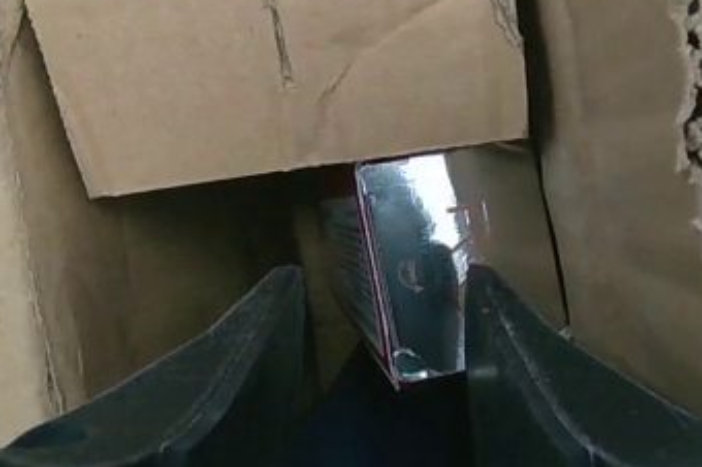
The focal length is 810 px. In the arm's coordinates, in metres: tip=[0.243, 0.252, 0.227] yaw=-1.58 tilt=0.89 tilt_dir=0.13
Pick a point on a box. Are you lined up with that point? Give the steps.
Box: at (25, 166)
Going straight down, the gripper lands at: (399, 273)
Error right in the picture ≈ -0.065 m
Error up in the picture ≈ 0.021 m
Picture right, in the arm's axes = (cos(yaw), sin(yaw)) = (cos(-1.58), sin(-1.58)) = (-0.009, -1.000)
Picture up, in the arm's axes = (-sin(yaw), cos(yaw)) = (1.000, -0.009)
Move = error right × picture right + error up × picture up = -0.065 × (-0.009, -1.000) + 0.021 × (1.000, -0.009) = (0.022, 0.065) m
New position = tip + move = (0.243, 0.252) + (0.022, 0.065) = (0.265, 0.317) m
Length of the move = √(0.022² + 0.065²) = 0.069 m
Lined up (within 0.02 m)? 0.069 ≥ 0.02, so no
